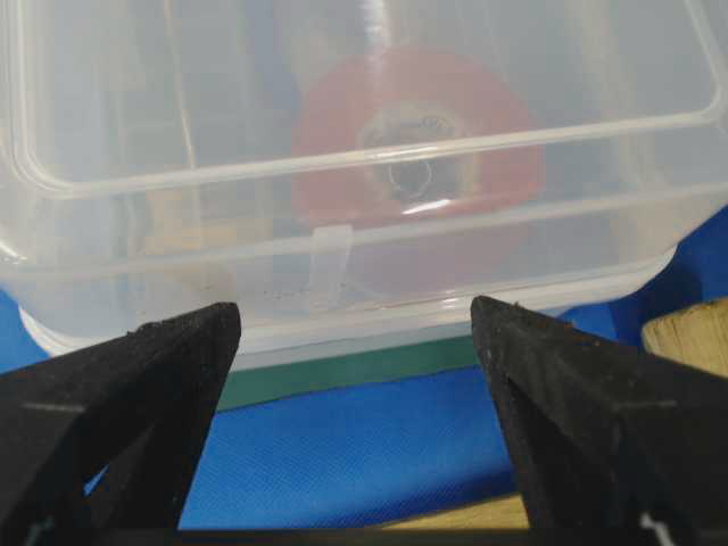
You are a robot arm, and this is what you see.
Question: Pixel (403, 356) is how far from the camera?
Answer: around 30.8 centimetres

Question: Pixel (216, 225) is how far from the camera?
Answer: around 18.1 centimetres

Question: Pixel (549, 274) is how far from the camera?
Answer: around 24.3 centimetres

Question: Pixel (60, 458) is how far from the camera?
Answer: around 8.3 centimetres

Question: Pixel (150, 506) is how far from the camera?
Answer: around 11.7 centimetres

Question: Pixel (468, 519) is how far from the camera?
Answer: around 28.5 centimetres

